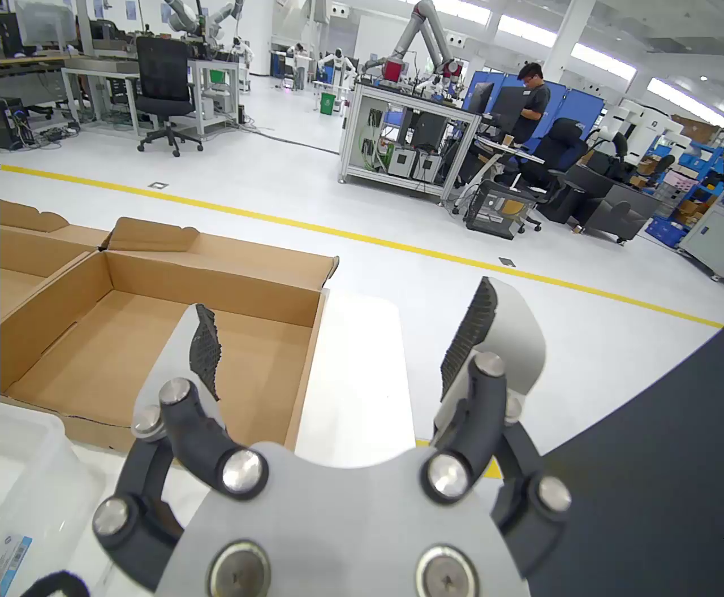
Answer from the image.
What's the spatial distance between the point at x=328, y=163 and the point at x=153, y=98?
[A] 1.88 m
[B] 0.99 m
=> A
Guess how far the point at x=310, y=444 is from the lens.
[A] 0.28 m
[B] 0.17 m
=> A
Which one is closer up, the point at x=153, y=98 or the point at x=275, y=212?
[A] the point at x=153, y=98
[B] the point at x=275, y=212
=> B
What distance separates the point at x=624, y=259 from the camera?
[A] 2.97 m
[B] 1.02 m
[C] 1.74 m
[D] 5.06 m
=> A
